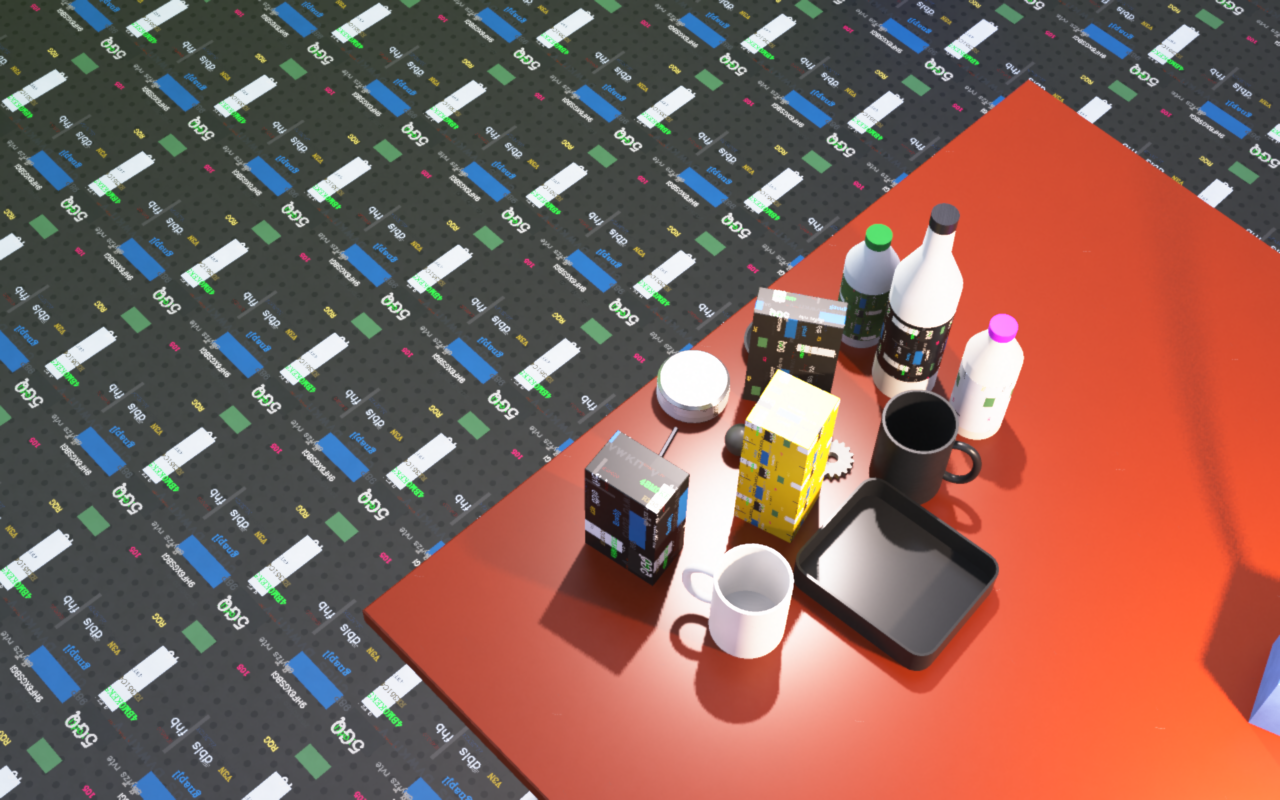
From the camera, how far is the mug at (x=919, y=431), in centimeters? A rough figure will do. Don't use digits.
two hundred three centimetres
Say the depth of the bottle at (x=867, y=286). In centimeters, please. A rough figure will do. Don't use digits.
two hundred three centimetres
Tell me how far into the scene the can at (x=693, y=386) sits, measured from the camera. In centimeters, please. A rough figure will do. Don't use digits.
two hundred six centimetres
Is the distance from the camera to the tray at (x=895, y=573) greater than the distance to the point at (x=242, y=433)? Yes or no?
no
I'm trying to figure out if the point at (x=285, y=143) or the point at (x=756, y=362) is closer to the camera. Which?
the point at (x=756, y=362)
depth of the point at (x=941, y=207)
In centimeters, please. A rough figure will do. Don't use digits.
one hundred eighty-seven centimetres
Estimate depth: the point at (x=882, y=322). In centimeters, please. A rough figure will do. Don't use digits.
two hundred ten centimetres
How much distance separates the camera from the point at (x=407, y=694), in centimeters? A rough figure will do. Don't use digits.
two hundred sixty-seven centimetres
